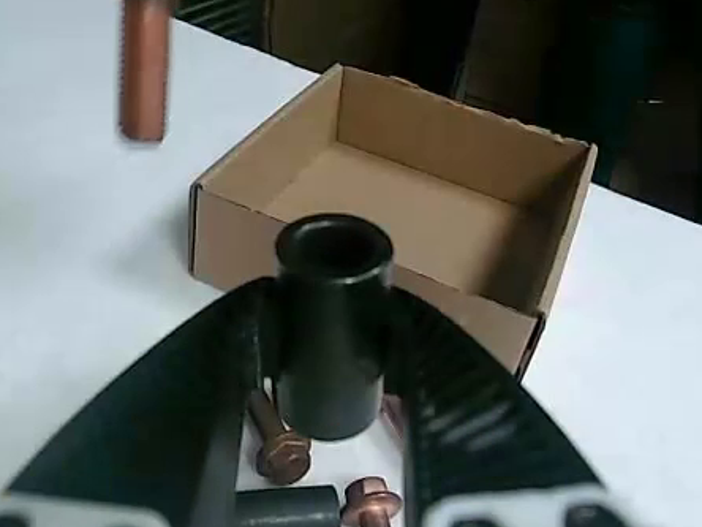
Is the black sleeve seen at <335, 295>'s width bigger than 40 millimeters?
nope
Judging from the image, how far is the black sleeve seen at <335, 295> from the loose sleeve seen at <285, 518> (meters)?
It comes to 0.134 meters.
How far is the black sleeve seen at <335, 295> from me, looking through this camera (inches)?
The camera is 4.8 inches from the black sleeve seen at <335, 295>.
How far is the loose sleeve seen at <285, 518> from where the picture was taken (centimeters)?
22.4 centimeters from the camera.
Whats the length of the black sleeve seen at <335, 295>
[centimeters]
around 4.4 centimeters
